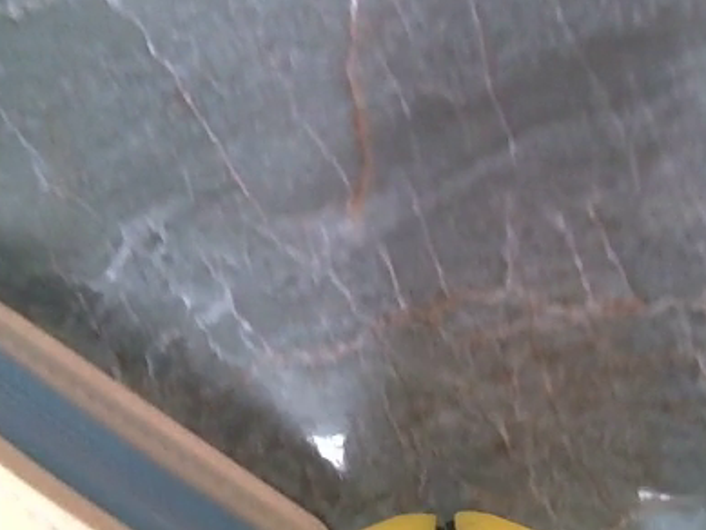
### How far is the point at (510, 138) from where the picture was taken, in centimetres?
I'd say 8.1 cm.

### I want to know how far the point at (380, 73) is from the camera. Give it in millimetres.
It's about 83 mm away.

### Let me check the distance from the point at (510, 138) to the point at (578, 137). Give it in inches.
They're about 0.3 in apart.

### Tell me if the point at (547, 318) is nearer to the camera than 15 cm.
Yep

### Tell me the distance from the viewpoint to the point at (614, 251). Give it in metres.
Approximately 0.081 m.

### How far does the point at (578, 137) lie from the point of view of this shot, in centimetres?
7.9 cm, roughly.

